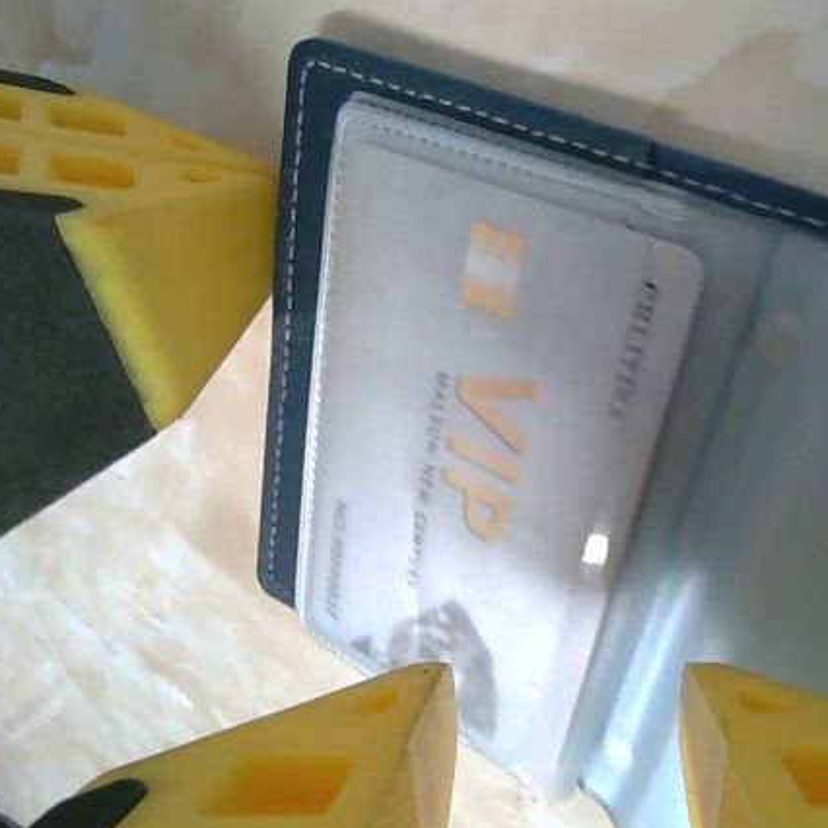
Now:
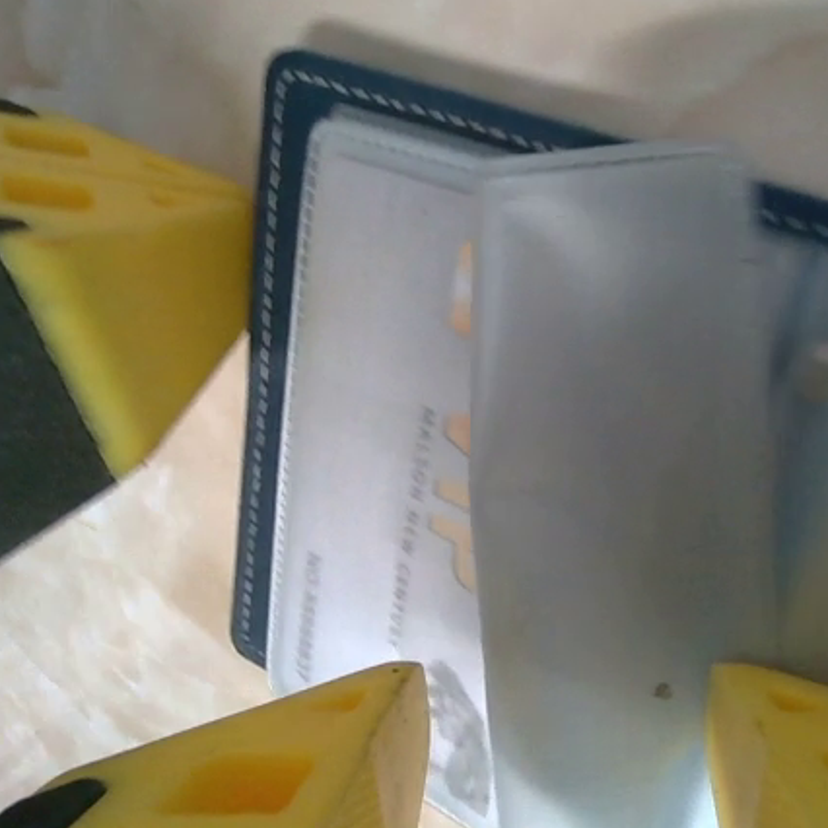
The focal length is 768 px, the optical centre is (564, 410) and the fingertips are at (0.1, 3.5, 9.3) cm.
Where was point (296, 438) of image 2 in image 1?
[324, 397]
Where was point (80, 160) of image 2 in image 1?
[119, 139]
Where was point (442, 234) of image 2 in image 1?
[455, 214]
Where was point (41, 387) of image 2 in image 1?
[93, 348]
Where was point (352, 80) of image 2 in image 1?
[369, 69]
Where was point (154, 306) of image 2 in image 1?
[188, 272]
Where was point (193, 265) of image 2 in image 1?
[221, 234]
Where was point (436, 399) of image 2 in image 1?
[450, 364]
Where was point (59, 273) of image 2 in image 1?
[110, 247]
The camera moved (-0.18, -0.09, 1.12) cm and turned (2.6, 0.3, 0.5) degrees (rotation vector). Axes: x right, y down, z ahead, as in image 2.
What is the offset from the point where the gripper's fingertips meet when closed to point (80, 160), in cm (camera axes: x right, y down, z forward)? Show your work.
Same point in image 1: (119, 139)
Lens distortion: small
With the camera's turn undone = (119, 139) rotated by (-2.6, -0.3, -0.5) degrees = (118, 181)
Shift in x = 118 − 80 = 38 px
Pixels from centre = 118 − 564 = -446 px
Depth = (focal length × move right − pixels from centre × move ahead) ÷ shift = (768 × (-0.18) − (-446) × 1.12) ÷ 38 = (-138.24 − (-499.52)) ÷ 38 = 361.28 ÷ 38 = 9.5 cm
Right of the camera = (x − centre x) × depth ÷ focal length = (80 − 564) × 9.5 ÷ 768 = -6.0 cm
Down from the camera = (y − centre y) × depth ÷ focal length = (160 − 410) × 9.5 ÷ 768 = -3.1 cm
Offset = (right, down, depth) − fingertips = (-6.0, -3.1, 9.5) − (0.1, 3.5, 9.3) = (-6.1, -6.6, 0.2) cm
Between the fingers? no
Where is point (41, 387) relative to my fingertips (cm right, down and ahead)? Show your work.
Same point in image 1: (93, 348)
Lens distortion: small
With the camera's turn undone = (93, 348) rotated by (-2.6, -0.3, -0.5) degrees = (88, 387)
Shift in x = 88 − 41 = 47 px
Pixels from centre = 88 − 564 = -476 px
Depth = (focal length × move right − pixels from centre × move ahead) ÷ shift = (768 × (-0.18) − (-476) × 1.12) ÷ 47 = (-138.24 − (-533.12)) ÷ 47 = 394.88 ÷ 47 = 8.4 cm
Right of the camera = (x − centre x) × depth ÷ focal length = (41 − 564) × 8.4 ÷ 768 = -5.7 cm
Down from the camera = (y − centre y) × depth ÷ focal length = (387 − 410) × 8.4 ÷ 768 = -0.3 cm
Offset = (right, down, depth) − fingertips = (-5.7, -0.3, 8.4) − (0.1, 3.5, 9.3) = (-5.8, -3.8, -0.9) cm
Between the fingers? no
